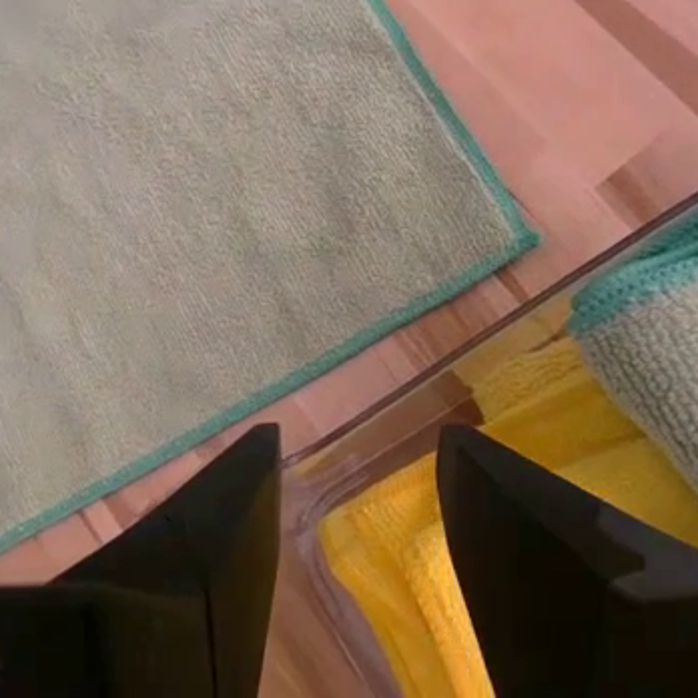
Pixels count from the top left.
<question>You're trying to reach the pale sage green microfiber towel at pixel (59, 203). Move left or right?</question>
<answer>left</answer>
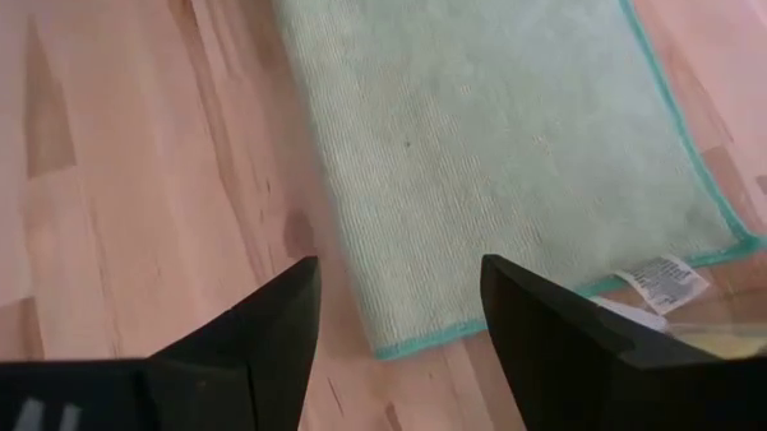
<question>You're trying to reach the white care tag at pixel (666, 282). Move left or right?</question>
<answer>right</answer>
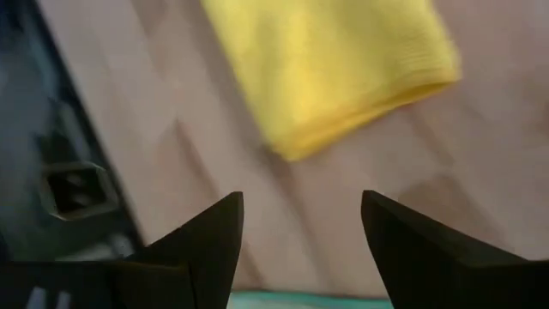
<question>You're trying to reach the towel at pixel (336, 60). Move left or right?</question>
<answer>right</answer>
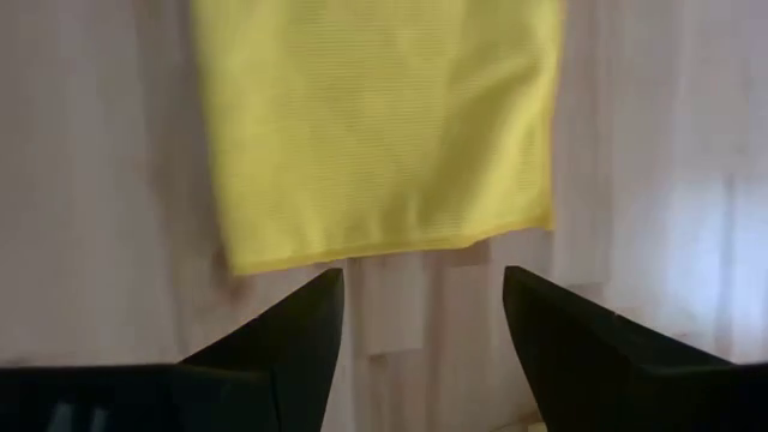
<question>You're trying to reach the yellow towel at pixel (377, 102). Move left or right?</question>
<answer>left</answer>
